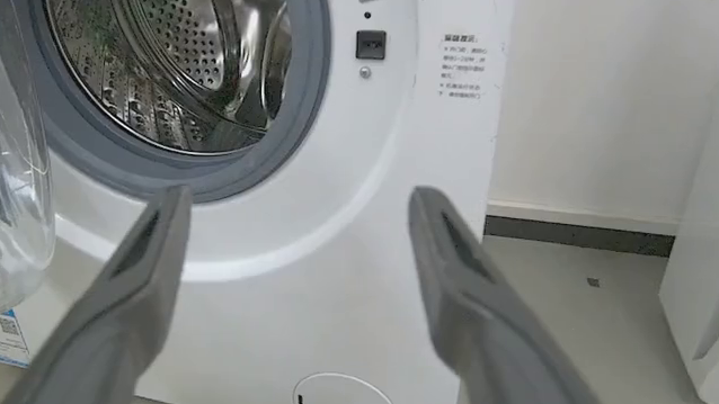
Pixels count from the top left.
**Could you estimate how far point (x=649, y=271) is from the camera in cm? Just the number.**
98.5

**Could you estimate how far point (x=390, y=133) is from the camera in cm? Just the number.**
44.7

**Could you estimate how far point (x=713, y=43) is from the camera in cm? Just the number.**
82.0

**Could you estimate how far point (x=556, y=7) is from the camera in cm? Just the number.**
83.3

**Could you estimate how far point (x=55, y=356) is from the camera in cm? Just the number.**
7.0

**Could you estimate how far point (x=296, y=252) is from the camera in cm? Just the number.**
51.3

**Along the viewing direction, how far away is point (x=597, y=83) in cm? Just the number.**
87.8

